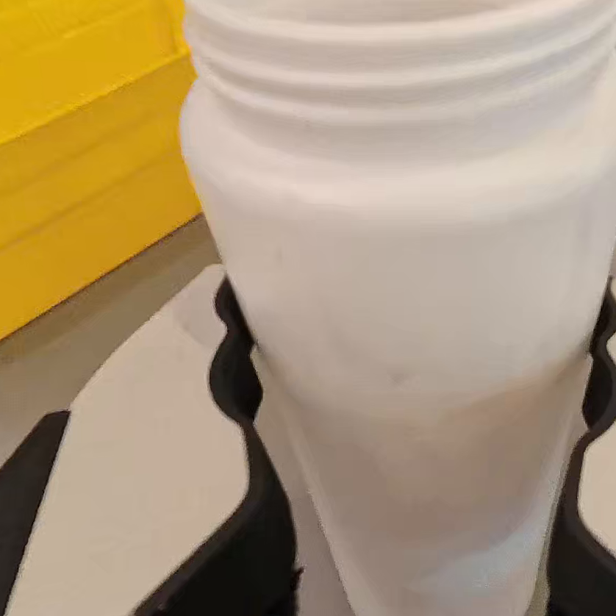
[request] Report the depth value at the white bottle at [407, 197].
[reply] 0.070 meters.
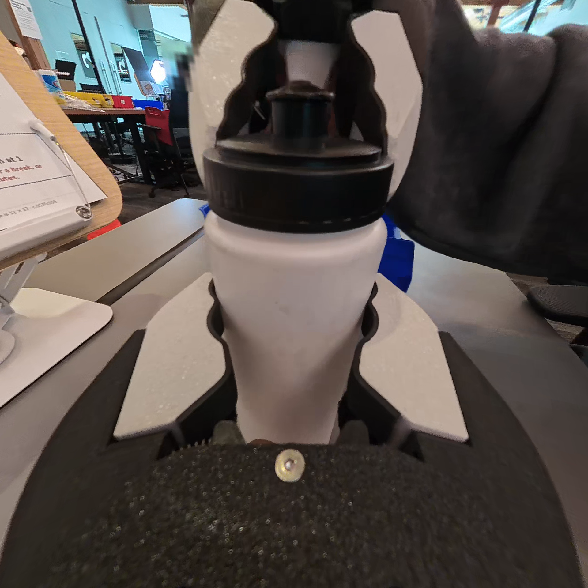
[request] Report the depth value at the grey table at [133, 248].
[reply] 0.445 meters.
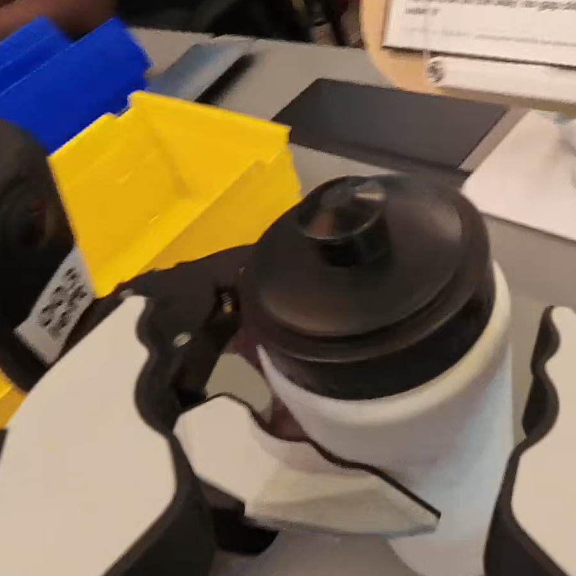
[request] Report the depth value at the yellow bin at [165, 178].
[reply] 0.563 meters.
